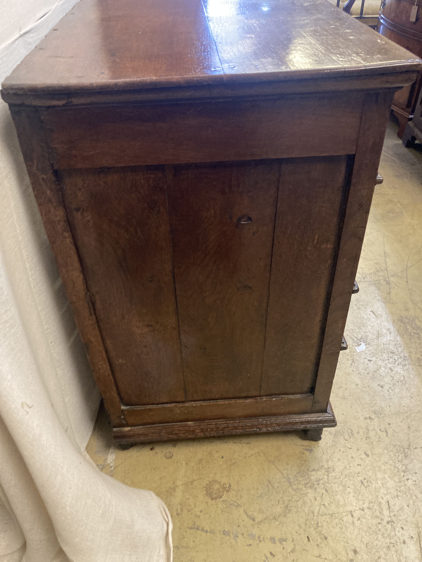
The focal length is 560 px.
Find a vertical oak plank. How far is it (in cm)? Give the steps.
Position in the image: (353, 237)
Edge pixels: (319, 410), (380, 93)
Size in the image = √((380 − 319)² + (410 − 93)²) = 323 px
Physical size ≈ 60.9 cm
Distance = focal length × physical size / size in the image = 560 × 60.9 / 323 = 105.6 cm
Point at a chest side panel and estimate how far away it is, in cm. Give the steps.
Position in the image: (129, 275)
Edge pixels: (105, 169), (156, 402)
Size in the image = √((156 − 105)² + (402 − 169)²) = 239 px
Physical size ≈ 46.7 cm
Distance = focal length × physical size / size in the image = 560 × 46.7 / 239 = 109.4 cm
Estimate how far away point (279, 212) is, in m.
1.044
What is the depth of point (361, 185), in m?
1.012
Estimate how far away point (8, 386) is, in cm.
96.6
